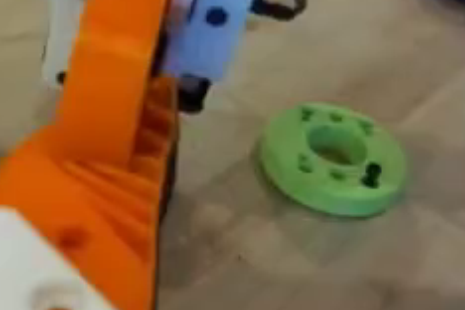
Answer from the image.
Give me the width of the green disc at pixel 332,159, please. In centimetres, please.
8.5 centimeters
